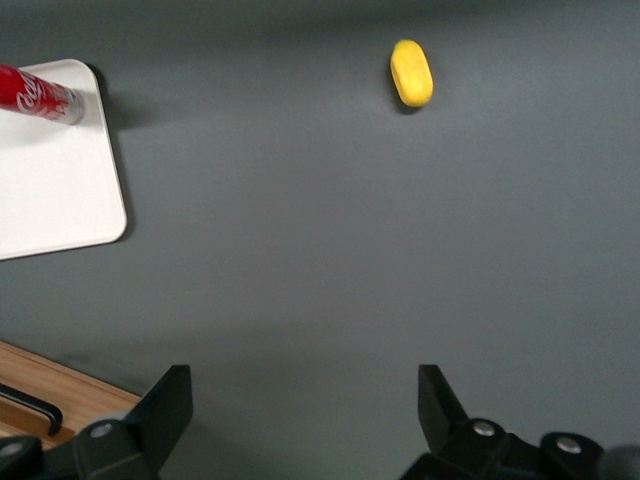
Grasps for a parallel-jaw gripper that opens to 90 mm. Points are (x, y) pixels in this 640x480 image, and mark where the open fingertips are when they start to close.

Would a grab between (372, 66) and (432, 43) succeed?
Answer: Yes

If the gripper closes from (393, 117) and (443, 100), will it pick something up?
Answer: No

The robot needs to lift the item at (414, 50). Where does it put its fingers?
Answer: [[385, 84], [432, 67]]

